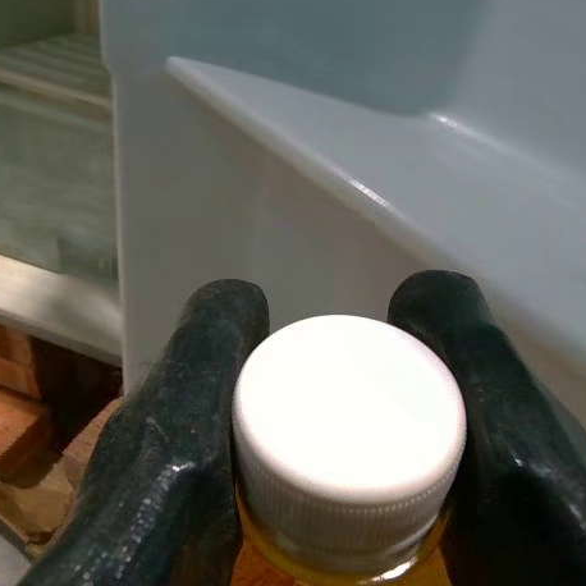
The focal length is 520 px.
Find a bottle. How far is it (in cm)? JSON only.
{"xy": [346, 452], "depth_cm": 5.7}
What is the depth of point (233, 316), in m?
0.08
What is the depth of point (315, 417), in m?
0.06
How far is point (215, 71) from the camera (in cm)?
22.3
